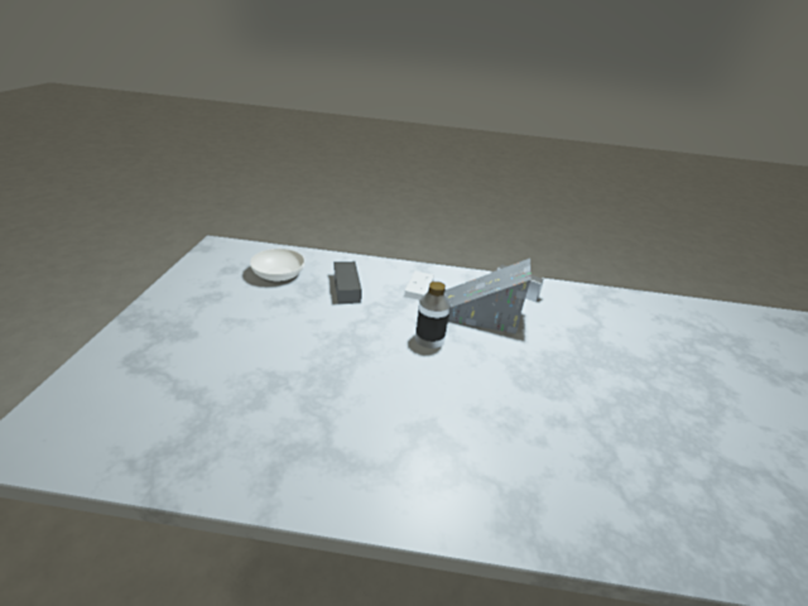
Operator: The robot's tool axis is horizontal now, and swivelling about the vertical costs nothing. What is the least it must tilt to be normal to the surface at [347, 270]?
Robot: 90°.
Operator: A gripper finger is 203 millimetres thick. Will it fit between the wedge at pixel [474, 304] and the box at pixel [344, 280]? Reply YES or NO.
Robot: NO.
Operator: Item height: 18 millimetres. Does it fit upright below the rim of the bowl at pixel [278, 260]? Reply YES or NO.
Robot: YES.
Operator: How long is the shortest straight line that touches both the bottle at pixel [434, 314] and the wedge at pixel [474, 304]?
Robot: 37 millimetres.
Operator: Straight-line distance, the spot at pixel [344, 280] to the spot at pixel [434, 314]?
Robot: 235 millimetres.
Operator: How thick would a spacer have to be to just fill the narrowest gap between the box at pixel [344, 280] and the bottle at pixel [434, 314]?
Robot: 138 millimetres.
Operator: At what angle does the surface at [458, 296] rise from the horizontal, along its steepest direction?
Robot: 34°.
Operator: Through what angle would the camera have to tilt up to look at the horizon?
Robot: 34°.
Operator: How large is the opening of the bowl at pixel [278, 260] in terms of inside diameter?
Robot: 110 millimetres.
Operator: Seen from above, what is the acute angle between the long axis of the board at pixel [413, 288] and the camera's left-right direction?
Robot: 75°.
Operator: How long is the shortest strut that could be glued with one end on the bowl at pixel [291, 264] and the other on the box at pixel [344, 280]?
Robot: 60 millimetres.
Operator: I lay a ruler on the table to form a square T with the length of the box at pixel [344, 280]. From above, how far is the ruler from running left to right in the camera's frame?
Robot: 14°.
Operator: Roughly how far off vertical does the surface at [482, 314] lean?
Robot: 0°.
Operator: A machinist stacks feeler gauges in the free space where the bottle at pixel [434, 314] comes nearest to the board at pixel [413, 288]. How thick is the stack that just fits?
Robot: 96 millimetres.
